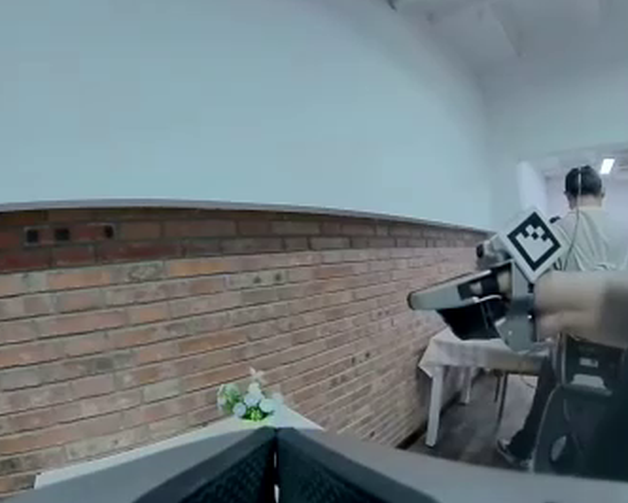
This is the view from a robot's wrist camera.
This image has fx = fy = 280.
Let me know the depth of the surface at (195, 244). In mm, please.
It's roughly 807mm from the lens.
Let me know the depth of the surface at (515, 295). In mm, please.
It's roughly 297mm from the lens.
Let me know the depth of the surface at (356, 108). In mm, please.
It's roughly 1158mm from the lens.
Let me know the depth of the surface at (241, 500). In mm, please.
It's roughly 69mm from the lens.
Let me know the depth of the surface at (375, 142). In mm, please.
It's roughly 1227mm from the lens.
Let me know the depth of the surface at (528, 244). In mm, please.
It's roughly 299mm from the lens.
